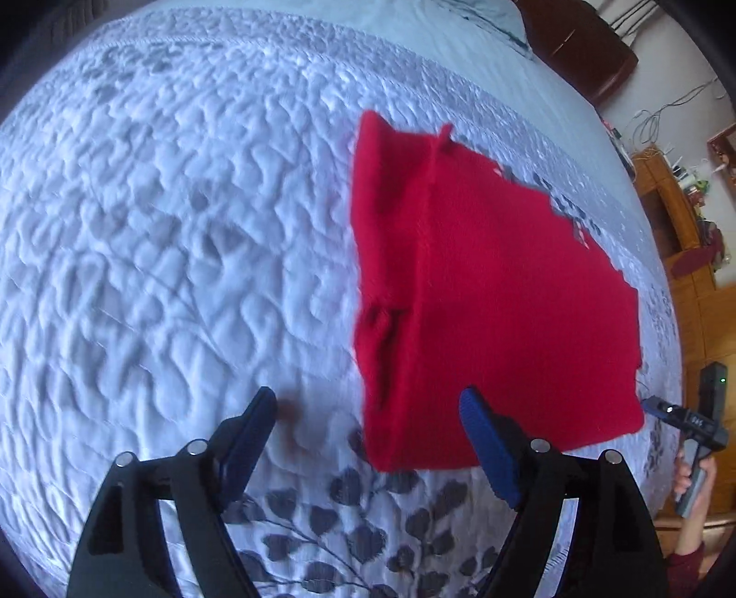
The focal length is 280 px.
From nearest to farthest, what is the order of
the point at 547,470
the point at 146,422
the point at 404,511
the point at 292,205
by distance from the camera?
the point at 547,470 → the point at 146,422 → the point at 404,511 → the point at 292,205

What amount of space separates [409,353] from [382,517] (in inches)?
3.65

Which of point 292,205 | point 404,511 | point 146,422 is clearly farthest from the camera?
point 292,205

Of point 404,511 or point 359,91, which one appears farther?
point 359,91

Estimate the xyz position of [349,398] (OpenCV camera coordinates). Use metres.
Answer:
(-0.009, 0.043, 0.139)

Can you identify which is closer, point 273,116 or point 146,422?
point 146,422

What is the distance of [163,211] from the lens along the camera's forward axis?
0.391 ft

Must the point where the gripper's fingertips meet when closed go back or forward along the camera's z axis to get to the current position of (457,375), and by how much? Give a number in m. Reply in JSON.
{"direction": "forward", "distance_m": 0.025}

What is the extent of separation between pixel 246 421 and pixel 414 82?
0.377 meters

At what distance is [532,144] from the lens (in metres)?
0.340

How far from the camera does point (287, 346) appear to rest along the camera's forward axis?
5.24 inches

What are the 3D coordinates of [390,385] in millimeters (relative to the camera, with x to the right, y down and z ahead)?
(12, 37, 141)

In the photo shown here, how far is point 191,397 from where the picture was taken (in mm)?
105

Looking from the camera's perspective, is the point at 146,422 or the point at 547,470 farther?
the point at 146,422

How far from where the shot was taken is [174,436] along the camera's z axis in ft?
0.313

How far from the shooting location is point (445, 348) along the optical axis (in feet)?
0.513

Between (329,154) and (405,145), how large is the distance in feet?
0.213

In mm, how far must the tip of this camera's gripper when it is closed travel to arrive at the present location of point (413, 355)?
31

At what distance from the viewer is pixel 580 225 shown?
322mm

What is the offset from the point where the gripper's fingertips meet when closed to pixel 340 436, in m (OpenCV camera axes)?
(-0.013, 0.027, -0.001)

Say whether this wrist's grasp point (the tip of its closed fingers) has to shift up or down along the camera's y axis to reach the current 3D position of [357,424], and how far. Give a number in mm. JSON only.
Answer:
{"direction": "down", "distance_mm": 22}

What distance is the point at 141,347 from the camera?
99 mm

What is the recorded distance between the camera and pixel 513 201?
24.3 cm

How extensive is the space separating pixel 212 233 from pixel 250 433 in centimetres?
10.5

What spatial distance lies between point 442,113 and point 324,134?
6.69 inches

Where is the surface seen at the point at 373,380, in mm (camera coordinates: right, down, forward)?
(3, 33, 136)

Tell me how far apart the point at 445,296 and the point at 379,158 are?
10.2 centimetres
